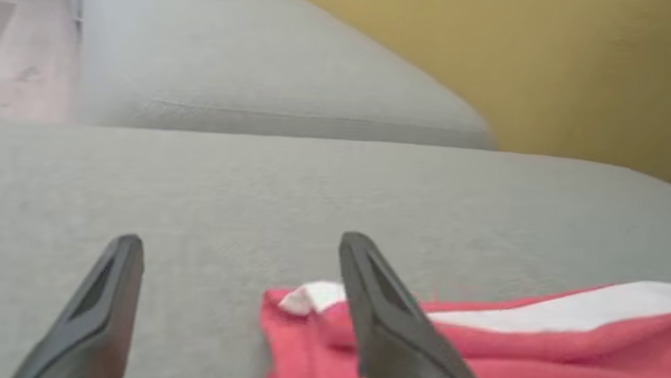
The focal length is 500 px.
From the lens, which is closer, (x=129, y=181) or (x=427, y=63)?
(x=129, y=181)

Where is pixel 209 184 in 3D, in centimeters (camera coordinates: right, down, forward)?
(-7.6, -0.3, 29.8)

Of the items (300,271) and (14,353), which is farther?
(300,271)

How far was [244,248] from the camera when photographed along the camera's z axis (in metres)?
0.249

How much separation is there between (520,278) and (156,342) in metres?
0.207

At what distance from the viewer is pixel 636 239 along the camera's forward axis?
408 millimetres

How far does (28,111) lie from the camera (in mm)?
1108

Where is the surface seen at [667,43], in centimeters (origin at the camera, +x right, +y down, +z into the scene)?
(42.3, -18.7, 72.7)

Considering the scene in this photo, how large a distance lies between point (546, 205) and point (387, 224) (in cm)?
16.5

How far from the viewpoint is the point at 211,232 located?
254 mm

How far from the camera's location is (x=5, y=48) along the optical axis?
1424 millimetres

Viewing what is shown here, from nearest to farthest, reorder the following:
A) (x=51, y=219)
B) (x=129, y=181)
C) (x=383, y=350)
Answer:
(x=383, y=350) → (x=51, y=219) → (x=129, y=181)

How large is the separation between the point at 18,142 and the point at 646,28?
2.425 feet

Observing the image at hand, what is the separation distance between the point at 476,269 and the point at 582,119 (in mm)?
550

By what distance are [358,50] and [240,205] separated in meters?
0.605

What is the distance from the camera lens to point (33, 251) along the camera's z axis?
0.203 m

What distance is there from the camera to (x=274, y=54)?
0.689 meters

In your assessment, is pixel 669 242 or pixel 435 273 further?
pixel 669 242

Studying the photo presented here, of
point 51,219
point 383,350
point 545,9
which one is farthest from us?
point 545,9

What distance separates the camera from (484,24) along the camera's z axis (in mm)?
875

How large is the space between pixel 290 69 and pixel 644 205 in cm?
40.7

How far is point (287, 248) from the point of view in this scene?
0.848 feet

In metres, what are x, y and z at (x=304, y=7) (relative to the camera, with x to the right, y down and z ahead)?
(-0.067, -0.386, 1.084)
